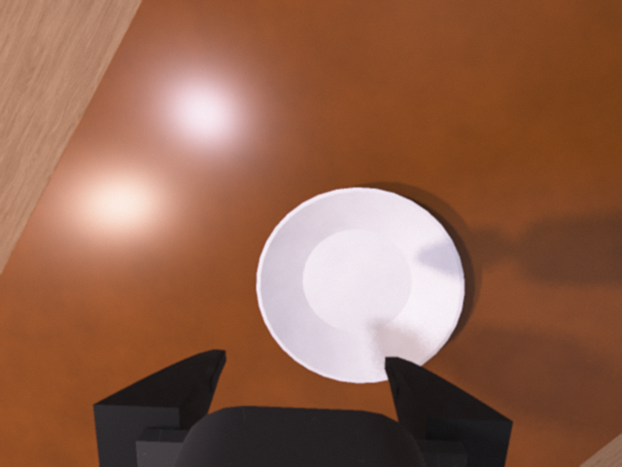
Euclidean distance the plate seen at column 360, row 283 to point column 471, row 246: 98 mm
Euclidean point column 132, row 109–point column 276, row 245: 172 mm
range point column 579, row 149 to point column 563, row 426: 243 mm
point-to-point distance point column 597, row 17–point column 122, row 29: 1162 mm
far object point column 563, row 426 vs point column 597, row 17: point column 563, row 426
the plate seen at column 360, row 283 observed depth: 296 mm
